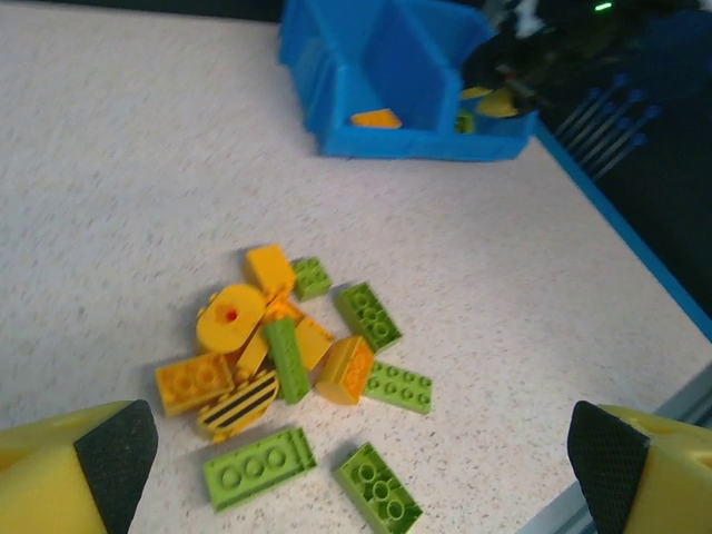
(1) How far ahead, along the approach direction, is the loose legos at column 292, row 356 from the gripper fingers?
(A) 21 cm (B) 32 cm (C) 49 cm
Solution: (A) 21 cm
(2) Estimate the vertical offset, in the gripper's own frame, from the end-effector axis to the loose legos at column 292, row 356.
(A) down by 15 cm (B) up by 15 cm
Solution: (A) down by 15 cm
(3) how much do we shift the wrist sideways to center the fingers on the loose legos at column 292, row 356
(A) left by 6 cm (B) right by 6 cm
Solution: (A) left by 6 cm
